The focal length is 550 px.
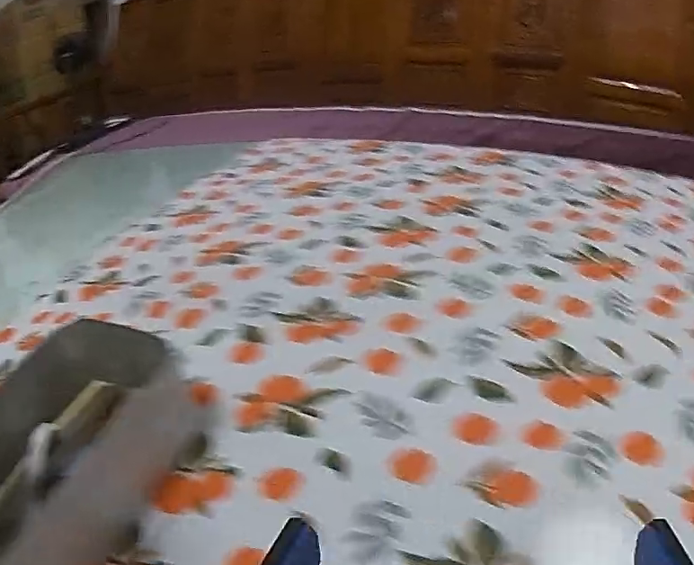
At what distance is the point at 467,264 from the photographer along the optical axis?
418mm

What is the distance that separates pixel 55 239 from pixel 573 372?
2.095 feet

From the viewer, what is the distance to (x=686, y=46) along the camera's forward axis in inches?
37.83

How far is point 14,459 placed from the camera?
30.4cm

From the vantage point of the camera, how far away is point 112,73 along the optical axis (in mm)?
1891

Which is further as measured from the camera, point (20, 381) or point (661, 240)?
point (661, 240)

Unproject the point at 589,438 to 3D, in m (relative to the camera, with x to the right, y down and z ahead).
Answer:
(0.123, 0.078, 0.255)

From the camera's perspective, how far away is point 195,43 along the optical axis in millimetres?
1654

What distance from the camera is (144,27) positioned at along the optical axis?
5.768 feet

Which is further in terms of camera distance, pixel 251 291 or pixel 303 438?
pixel 251 291

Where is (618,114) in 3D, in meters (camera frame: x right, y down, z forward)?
(0.567, -0.394, 1.078)

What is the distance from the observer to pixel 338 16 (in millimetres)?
1384

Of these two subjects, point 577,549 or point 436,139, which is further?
point 436,139

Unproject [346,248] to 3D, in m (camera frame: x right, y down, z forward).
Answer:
(-0.001, -0.028, 0.467)

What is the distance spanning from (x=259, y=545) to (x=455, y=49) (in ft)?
4.11

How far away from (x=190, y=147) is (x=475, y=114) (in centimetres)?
63.8

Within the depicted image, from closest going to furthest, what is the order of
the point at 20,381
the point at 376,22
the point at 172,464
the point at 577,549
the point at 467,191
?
the point at 577,549
the point at 172,464
the point at 20,381
the point at 467,191
the point at 376,22

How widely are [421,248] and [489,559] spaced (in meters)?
0.28

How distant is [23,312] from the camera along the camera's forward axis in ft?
1.62

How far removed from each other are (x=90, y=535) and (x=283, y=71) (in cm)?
146.8

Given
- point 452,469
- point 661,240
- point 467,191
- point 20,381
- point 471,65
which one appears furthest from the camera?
point 471,65

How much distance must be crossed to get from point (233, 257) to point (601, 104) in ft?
3.15

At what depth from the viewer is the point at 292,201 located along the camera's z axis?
22.86 inches
